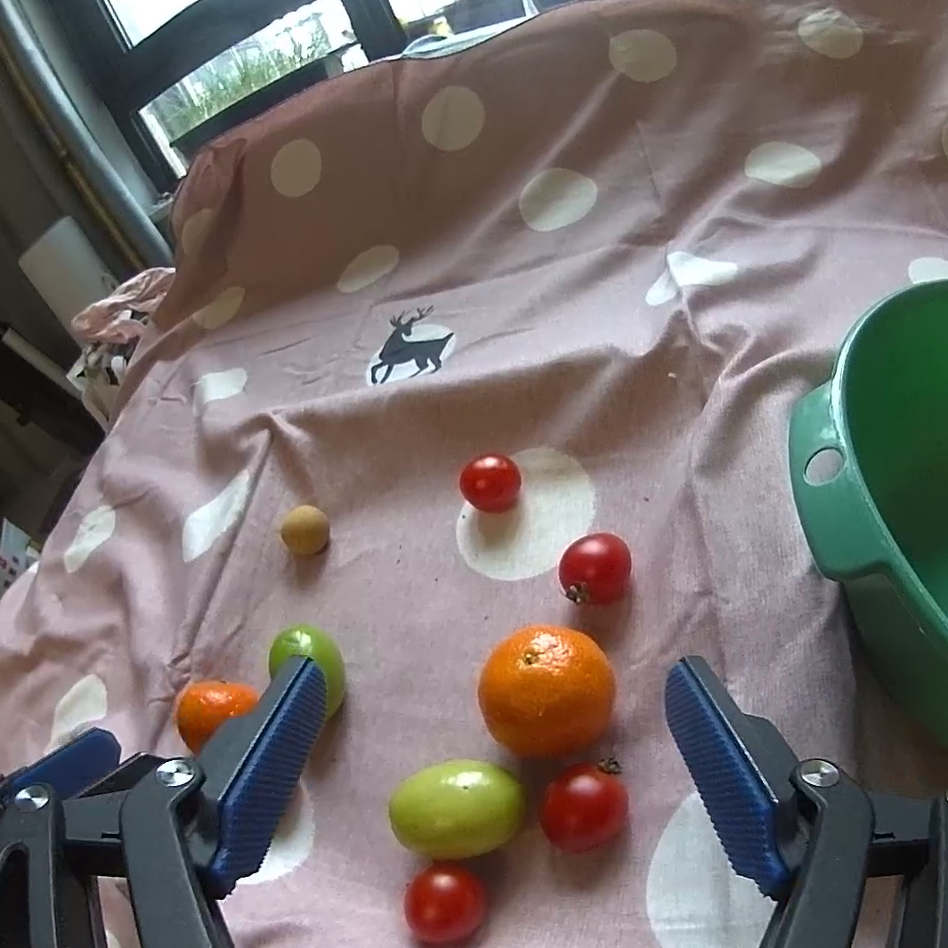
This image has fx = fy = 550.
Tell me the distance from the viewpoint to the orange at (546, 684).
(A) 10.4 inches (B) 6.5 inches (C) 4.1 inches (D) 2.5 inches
B
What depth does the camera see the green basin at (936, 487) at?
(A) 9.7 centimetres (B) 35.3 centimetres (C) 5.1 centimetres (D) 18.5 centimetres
D
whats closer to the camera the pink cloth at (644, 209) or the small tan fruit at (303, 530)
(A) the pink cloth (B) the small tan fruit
B
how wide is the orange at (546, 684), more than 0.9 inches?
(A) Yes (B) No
A
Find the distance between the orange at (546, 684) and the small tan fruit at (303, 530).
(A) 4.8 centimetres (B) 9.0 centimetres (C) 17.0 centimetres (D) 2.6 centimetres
C
